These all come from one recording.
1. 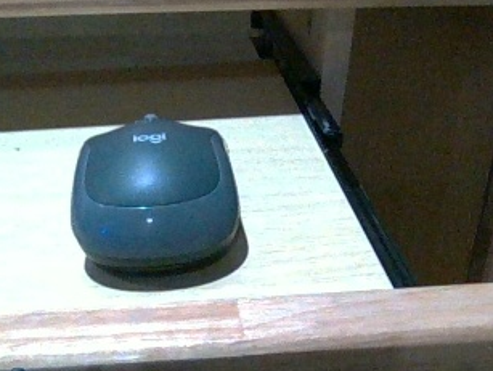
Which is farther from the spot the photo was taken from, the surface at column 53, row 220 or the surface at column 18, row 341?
surface at column 53, row 220
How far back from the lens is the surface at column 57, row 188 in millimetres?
279
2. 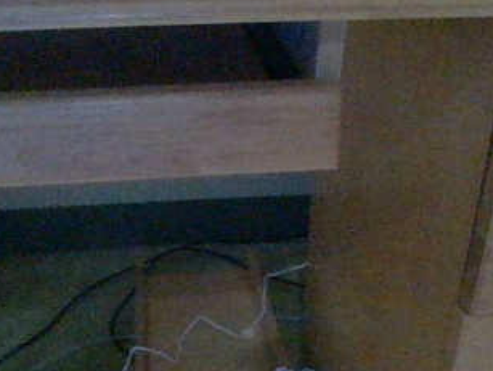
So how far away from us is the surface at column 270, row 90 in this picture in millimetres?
349
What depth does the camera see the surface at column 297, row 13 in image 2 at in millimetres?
328
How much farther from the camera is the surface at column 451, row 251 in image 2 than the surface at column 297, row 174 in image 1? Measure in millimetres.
184
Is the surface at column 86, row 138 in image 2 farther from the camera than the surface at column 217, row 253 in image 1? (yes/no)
yes
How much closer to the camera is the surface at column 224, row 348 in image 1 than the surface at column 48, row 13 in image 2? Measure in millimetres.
154
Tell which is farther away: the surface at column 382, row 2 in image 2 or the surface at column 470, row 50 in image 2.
surface at column 470, row 50 in image 2
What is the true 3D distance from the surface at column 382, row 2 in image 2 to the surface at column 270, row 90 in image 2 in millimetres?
71
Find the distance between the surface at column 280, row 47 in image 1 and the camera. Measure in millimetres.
394
